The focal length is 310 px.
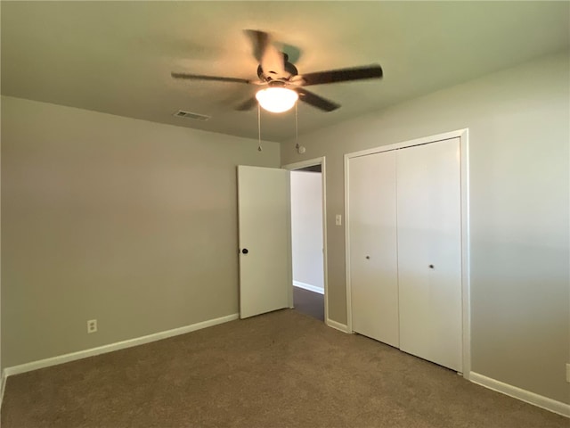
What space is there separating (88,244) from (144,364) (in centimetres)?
128

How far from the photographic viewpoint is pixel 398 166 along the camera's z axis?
3072 mm

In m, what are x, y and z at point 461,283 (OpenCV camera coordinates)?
(1.49, 0.58, 2.62)

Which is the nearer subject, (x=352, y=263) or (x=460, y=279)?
(x=460, y=279)

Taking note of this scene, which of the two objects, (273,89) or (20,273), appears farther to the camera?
(20,273)

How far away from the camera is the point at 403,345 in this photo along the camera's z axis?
307cm

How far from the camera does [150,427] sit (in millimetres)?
2043

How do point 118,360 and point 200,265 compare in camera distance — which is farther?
point 200,265

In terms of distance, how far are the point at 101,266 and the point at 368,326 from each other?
2.86 m

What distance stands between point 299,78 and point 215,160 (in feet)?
7.12

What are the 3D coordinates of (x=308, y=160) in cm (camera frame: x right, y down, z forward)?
(31, -69, 408)

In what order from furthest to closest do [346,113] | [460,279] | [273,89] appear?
[346,113], [460,279], [273,89]

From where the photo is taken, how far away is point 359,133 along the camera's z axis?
3.43 meters

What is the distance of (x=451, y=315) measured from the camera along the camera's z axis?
2.70 metres

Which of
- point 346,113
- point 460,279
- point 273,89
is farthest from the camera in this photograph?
point 346,113

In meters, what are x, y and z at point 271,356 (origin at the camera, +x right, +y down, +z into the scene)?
(-0.13, 1.38, 3.02)

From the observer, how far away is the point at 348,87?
263cm

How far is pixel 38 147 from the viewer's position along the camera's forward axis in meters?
2.84

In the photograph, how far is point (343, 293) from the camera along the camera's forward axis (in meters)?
3.67

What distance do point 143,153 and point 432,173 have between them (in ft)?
9.68

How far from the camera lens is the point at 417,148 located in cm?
292

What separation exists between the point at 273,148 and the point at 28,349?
3.54m

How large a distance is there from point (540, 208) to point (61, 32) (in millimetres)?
3261
